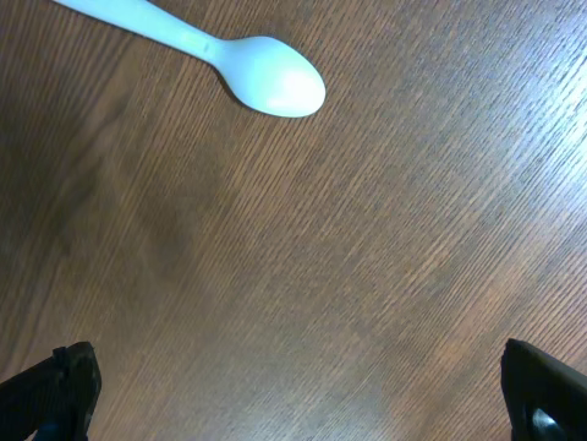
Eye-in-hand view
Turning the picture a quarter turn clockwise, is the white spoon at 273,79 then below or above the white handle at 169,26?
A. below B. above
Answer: A
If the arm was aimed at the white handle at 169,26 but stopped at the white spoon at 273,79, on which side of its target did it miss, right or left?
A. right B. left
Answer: A
